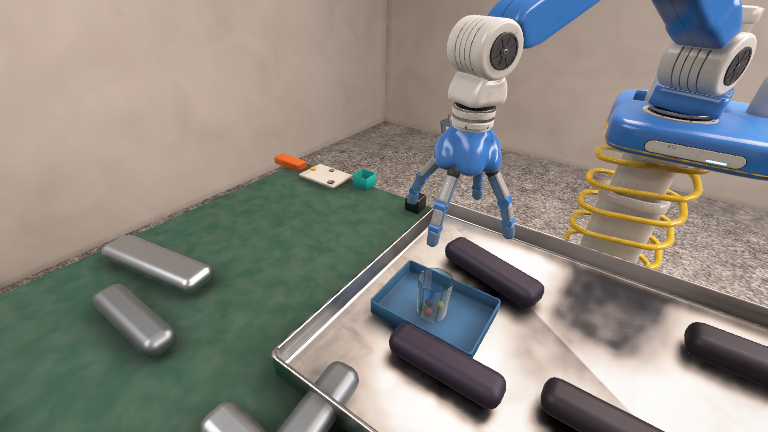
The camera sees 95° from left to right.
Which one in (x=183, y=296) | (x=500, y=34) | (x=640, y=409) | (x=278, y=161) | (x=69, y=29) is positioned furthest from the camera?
(x=69, y=29)

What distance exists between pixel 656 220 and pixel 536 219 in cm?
172.8

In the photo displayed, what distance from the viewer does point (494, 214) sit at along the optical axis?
2.674 m

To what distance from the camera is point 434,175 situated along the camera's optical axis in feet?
10.548

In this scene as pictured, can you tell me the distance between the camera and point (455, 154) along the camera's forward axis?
0.496m

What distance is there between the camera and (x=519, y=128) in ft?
11.763

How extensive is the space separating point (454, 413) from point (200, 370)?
44.1cm

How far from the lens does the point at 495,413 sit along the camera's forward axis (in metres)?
0.561

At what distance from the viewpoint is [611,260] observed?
2.733 ft

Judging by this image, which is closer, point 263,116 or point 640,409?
point 640,409

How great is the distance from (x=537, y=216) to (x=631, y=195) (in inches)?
68.49

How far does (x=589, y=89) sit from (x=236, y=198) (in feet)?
10.483

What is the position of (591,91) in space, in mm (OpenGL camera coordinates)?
(1825, 1095, -3096)

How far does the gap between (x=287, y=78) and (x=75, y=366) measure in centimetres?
284.3

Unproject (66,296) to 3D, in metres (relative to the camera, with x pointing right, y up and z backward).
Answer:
(-0.685, -0.174, -0.759)

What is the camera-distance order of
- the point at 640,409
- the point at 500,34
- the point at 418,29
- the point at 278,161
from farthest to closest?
the point at 418,29, the point at 278,161, the point at 640,409, the point at 500,34

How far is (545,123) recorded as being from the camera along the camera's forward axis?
3.424 meters

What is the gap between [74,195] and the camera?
206.4 cm

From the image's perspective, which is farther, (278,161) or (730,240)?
(730,240)

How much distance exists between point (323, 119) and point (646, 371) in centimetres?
338.4

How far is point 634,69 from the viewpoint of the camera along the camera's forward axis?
2.863 meters

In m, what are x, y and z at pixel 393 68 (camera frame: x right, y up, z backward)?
(0.111, 1.719, -4.103)
